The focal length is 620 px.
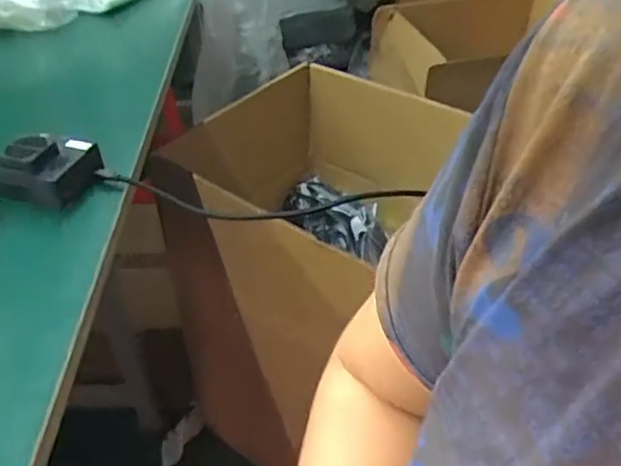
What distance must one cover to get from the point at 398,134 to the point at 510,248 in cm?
108.1

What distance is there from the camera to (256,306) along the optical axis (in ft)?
2.594

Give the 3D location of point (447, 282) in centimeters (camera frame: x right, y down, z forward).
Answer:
(5.6, 2.0, 25.4)

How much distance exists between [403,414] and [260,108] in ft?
2.371

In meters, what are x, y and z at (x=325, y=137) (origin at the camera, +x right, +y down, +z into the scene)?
(0.028, -0.184, 1.188)

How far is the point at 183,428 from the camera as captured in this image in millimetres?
1244

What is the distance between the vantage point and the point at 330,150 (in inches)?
48.23

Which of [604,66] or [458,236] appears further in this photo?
[458,236]

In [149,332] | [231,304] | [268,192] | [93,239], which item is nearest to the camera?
[93,239]

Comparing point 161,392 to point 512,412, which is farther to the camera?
point 161,392

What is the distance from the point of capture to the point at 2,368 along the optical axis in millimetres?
457

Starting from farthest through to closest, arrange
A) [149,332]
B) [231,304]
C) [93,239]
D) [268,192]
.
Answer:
[268,192] > [149,332] > [231,304] > [93,239]

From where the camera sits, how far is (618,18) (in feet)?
0.653

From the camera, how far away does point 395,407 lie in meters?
0.383

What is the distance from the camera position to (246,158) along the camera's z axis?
3.631 ft

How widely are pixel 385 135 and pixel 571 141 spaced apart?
1080 mm

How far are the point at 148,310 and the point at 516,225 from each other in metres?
0.959

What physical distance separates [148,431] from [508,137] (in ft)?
3.812

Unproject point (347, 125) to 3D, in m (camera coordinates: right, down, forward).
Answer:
(0.070, -0.208, 1.192)

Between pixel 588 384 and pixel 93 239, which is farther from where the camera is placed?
pixel 93 239

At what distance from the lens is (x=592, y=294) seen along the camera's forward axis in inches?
7.27

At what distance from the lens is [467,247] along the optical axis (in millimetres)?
235

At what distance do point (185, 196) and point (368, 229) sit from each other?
349 millimetres
